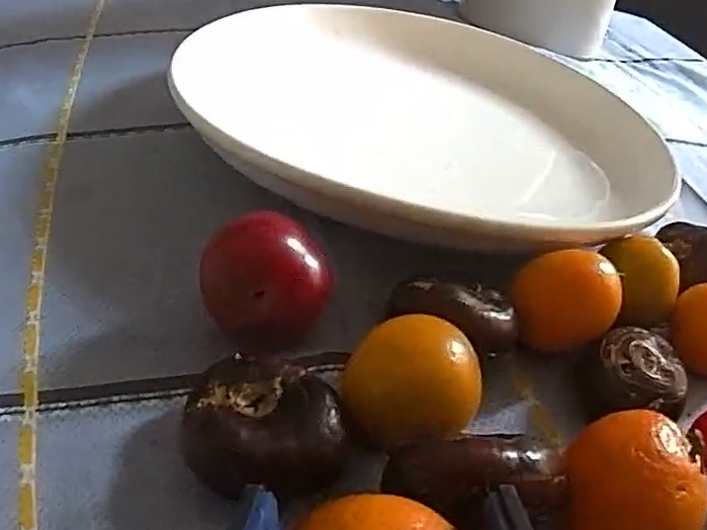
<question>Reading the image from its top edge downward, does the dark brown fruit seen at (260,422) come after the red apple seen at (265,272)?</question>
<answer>yes</answer>
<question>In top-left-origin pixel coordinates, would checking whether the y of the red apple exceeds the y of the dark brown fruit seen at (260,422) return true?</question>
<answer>no</answer>
